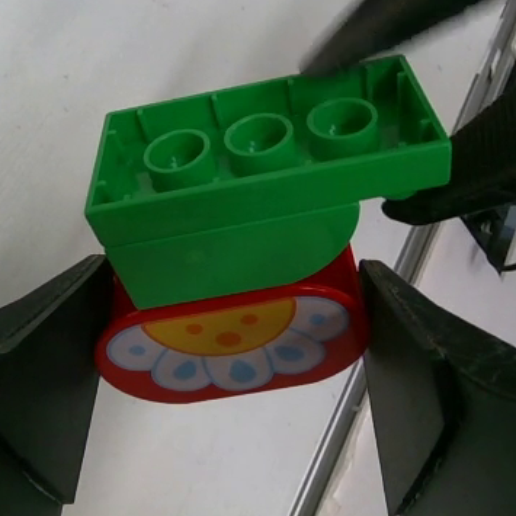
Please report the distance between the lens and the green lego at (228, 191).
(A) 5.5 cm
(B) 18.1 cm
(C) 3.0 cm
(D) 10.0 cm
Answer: (D) 10.0 cm
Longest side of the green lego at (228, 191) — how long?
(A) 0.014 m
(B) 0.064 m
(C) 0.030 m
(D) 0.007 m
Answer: (B) 0.064 m
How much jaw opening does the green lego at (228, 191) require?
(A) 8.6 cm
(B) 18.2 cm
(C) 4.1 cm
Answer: (C) 4.1 cm
